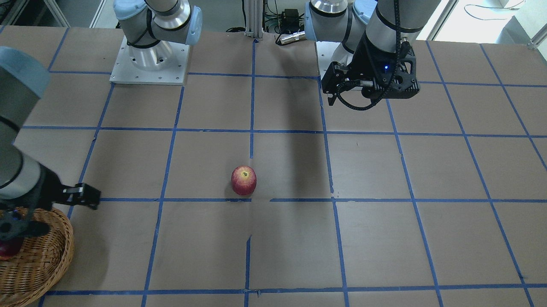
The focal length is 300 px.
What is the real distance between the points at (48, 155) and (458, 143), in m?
1.296
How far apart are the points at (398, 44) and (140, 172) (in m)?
0.761
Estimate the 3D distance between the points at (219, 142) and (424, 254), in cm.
66.8
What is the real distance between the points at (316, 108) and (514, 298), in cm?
75.5
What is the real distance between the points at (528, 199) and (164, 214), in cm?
107.3
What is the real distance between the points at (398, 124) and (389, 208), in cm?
31.2
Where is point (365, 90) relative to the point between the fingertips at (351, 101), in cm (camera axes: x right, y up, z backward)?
-2.2, -1.3, 16.9
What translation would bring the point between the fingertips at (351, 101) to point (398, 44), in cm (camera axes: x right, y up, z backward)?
2.1, 4.9, 18.5
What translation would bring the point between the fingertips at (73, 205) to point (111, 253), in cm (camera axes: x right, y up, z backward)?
0.4, -14.7, -13.8
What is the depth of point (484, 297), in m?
0.753
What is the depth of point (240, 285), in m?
0.741
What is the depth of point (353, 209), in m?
0.858
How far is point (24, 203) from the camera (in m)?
0.462
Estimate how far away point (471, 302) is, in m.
0.747
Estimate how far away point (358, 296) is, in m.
0.742
